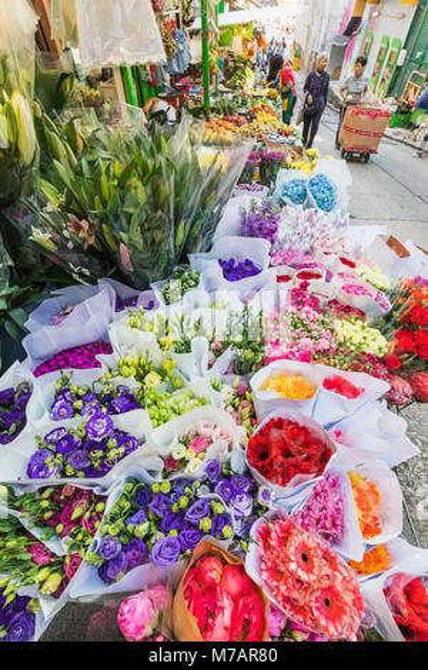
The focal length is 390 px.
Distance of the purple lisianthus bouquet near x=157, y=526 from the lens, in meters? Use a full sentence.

The purple lisianthus bouquet near x=157, y=526 appears at a camera distance of 0.775 meters.

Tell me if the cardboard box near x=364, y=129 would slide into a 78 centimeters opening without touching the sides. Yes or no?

yes

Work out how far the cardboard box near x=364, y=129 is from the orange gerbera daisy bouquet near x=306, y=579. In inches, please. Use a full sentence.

The distance of the cardboard box near x=364, y=129 from the orange gerbera daisy bouquet near x=306, y=579 is about 217.7 inches.

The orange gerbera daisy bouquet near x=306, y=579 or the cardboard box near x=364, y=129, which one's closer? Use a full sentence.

Of the two, the cardboard box near x=364, y=129 and the orange gerbera daisy bouquet near x=306, y=579, the one nearest the camera is the orange gerbera daisy bouquet.

